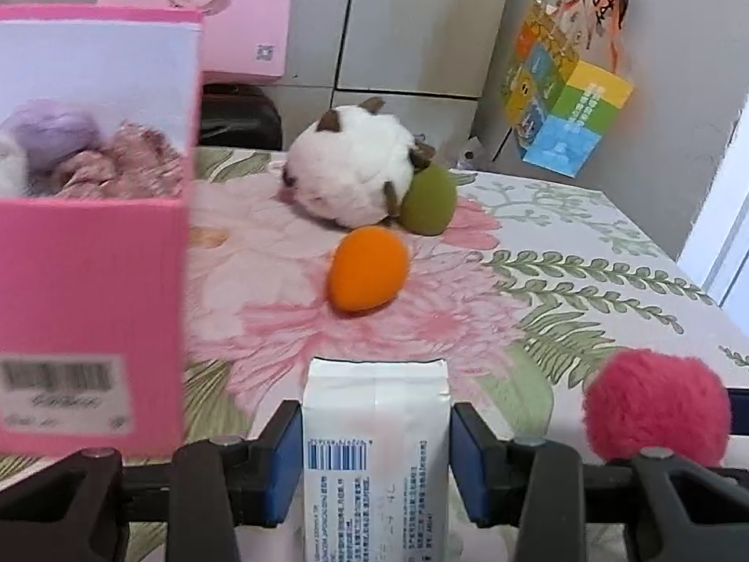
Not the length, the width: how wide is the white fluffy toy in inches?

About 3.1 in, judging by the image.

What's the spatial distance between the fuzzy pink ball near [645, 398] and the orange ball near [371, 260] in inches?

I'd say 6.0 in.

How wide is the orange ball near [371, 260], so I know how far to open the claw in inches?

Just about 1.5 in.

Estimate how far from the lens the fuzzy pink ball near [645, 398] is. Answer in inches.

Its depth is about 7.2 in.

Depth estimate for the orange ball near [371, 260], please. Answer in inches.

It's roughly 11.5 in from the lens.

